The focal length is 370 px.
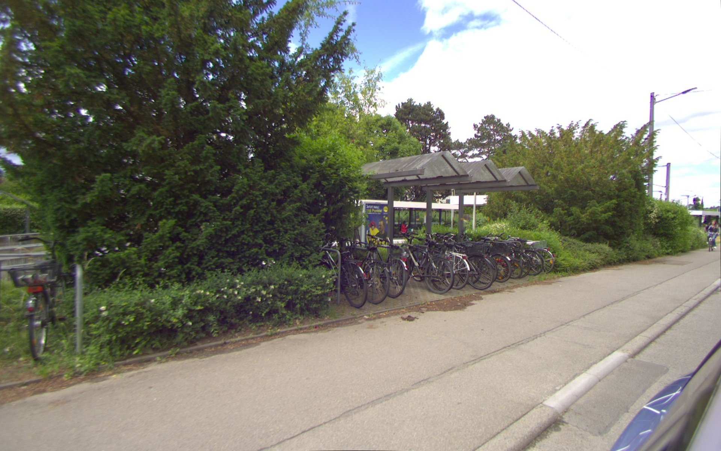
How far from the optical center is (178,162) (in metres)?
4.30

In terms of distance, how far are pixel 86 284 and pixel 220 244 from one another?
5.07 feet

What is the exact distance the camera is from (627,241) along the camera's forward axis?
1403cm

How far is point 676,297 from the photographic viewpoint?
24.7 feet

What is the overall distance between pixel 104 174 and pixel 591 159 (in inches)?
584

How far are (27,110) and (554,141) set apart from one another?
16196mm

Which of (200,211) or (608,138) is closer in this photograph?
(200,211)

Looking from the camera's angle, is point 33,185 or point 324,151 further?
point 324,151

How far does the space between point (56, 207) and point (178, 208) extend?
122 centimetres

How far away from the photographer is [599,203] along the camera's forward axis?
12961mm

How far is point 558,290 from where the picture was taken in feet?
26.1

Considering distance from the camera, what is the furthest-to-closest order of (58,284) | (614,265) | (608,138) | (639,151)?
1. (639,151)
2. (608,138)
3. (614,265)
4. (58,284)

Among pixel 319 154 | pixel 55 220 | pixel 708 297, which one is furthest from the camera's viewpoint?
pixel 708 297

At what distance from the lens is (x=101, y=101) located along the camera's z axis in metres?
3.93

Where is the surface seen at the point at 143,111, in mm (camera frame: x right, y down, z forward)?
(-2548, -1268, 4479)

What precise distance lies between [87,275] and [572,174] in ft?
46.4

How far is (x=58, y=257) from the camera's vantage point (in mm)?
4586

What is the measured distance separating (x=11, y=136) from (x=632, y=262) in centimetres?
1738

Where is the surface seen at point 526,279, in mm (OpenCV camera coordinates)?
(4206, 1379, 9194)

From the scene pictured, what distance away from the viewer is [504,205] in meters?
15.1

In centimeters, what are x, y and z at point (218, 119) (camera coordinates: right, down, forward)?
(-168, -120, 456)

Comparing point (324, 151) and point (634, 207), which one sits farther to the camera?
point (634, 207)

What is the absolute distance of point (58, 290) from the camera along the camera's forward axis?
4.43m
